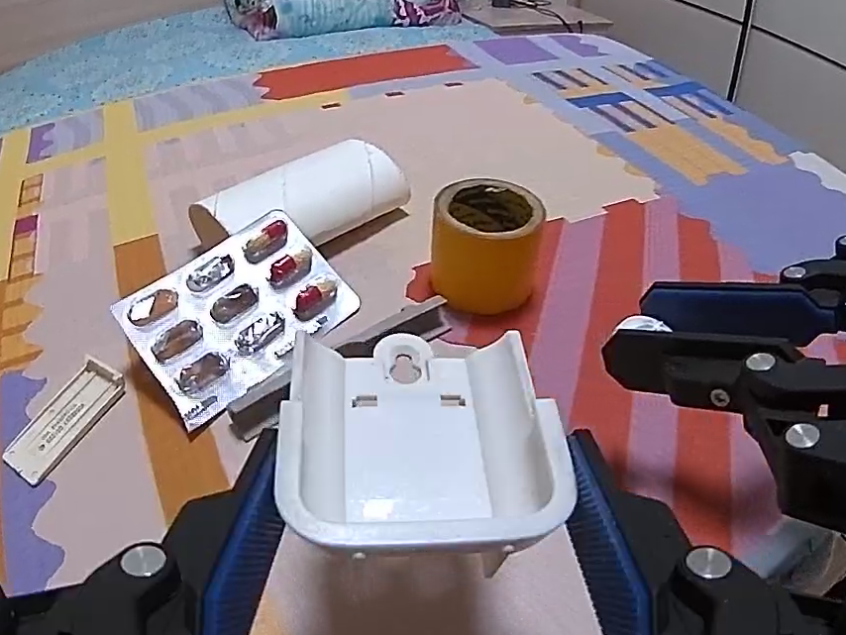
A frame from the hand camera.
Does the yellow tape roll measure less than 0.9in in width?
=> no
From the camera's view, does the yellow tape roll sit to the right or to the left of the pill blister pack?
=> right
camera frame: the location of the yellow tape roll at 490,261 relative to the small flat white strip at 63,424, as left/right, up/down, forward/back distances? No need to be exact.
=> right by 7in, up by 3in, forward by 2in
